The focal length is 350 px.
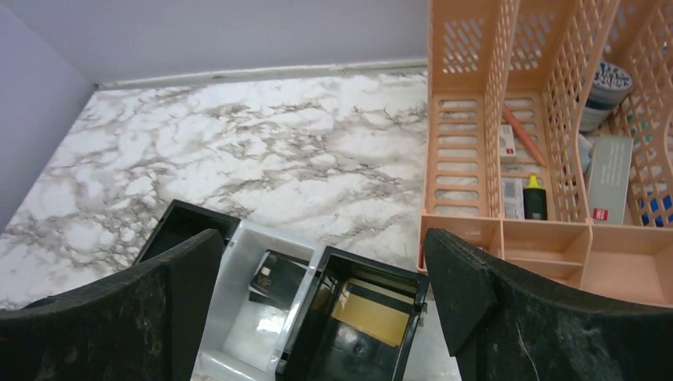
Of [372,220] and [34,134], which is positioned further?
[34,134]

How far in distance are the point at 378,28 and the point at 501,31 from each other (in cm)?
25.3

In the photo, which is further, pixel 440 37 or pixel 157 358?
pixel 440 37

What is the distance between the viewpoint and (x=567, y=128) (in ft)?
1.340

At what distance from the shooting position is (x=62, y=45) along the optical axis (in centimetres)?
74.9

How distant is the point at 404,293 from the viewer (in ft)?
1.352

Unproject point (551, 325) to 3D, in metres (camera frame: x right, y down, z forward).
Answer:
(0.040, 0.025, 0.064)

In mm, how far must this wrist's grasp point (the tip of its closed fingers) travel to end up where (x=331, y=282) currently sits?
273

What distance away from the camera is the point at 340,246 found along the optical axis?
0.476 m

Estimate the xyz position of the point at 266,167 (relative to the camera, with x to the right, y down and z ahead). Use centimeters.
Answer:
(-12.2, -4.3, 57.6)

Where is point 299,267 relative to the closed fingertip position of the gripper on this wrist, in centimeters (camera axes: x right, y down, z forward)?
(-4.5, 7.9, 30.4)

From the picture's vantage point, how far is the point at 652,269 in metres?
0.355

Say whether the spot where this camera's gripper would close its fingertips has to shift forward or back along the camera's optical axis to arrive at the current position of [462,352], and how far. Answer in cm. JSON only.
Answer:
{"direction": "back", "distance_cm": 4.0}

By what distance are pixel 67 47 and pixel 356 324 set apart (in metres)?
0.855

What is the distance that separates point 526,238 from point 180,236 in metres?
0.450

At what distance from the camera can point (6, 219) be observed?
2.205 ft

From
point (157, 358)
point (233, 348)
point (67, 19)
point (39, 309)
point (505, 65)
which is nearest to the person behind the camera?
point (39, 309)

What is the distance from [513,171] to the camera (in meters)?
0.466

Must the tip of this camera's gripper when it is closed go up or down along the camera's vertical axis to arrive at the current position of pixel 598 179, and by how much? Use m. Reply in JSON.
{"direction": "up", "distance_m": 0.033}

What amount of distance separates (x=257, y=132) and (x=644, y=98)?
0.555m

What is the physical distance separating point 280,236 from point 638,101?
18.44 inches

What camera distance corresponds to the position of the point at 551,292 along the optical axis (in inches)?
3.03

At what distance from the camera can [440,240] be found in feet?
0.430

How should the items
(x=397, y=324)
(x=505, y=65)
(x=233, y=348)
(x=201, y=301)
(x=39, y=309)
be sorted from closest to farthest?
(x=39, y=309) < (x=201, y=301) < (x=505, y=65) < (x=397, y=324) < (x=233, y=348)

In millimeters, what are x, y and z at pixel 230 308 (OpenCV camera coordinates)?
(-140, 149, 443)

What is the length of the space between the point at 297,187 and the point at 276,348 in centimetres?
25.2

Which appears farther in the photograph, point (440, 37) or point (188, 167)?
point (188, 167)
